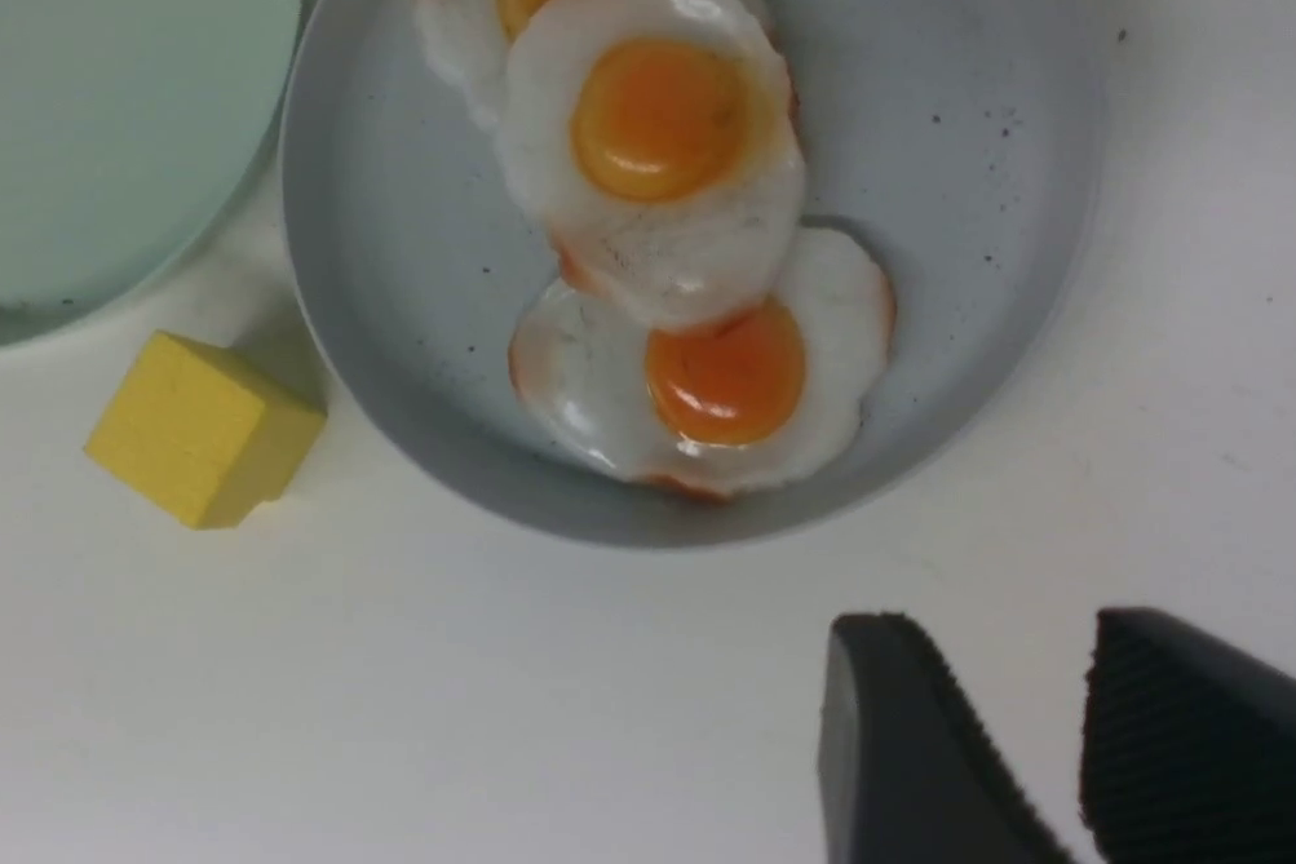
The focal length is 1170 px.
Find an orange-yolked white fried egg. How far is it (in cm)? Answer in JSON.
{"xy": [711, 413], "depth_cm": 27.2}
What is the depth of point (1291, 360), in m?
0.257
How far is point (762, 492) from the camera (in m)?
0.272
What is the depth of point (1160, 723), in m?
0.106
